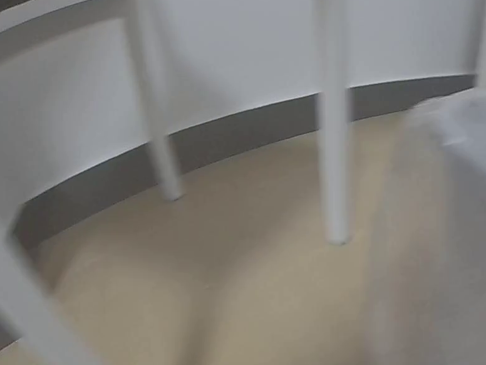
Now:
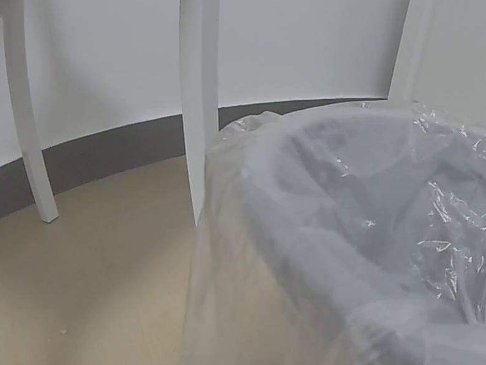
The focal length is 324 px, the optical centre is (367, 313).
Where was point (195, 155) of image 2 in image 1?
[333, 130]
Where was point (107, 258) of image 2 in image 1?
[239, 227]
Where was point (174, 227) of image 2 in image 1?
[296, 201]
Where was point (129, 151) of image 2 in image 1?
[241, 137]
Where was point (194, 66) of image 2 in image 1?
[332, 55]
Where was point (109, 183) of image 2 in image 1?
[226, 165]
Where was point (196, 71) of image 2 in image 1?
[334, 60]
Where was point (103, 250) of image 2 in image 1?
[234, 220]
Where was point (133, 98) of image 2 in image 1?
[242, 89]
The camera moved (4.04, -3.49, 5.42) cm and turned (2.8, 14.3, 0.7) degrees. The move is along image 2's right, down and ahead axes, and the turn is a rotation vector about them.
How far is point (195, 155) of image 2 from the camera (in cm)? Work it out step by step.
Match in image 1: (333, 130)
Lens distortion: too large to triangulate
Depth ≈ 27.4 cm
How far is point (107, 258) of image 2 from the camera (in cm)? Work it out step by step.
Match in image 1: (239, 227)
Lens distortion: too large to triangulate
Depth ≈ 37.4 cm
